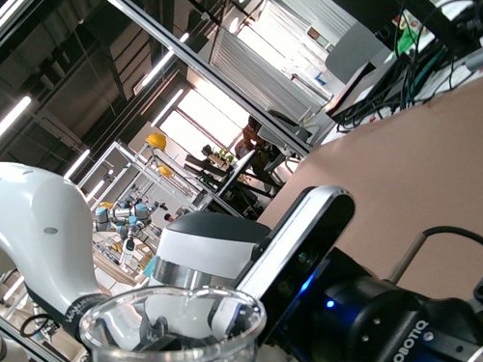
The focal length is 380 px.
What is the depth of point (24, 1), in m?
1.295
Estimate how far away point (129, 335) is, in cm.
13.1
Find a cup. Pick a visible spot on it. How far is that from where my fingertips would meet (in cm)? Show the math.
Where the fingertips would meet: pixel (192, 342), depth ≈ 16.4 cm
Cup: pixel (144, 334), depth ≈ 13.5 cm
Ahead = object depth − fingertip depth = 13.5 − 16.4 = -2.9 cm
Right of the fingertips ≈ -1.5 cm
Down from the fingertips ≈ -1.3 cm
Total distance = √(ahead² + right² + down²) = √((-2.9)² + (-1.5)² + (-1.3)²) = 3.5 cm
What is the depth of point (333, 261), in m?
0.203
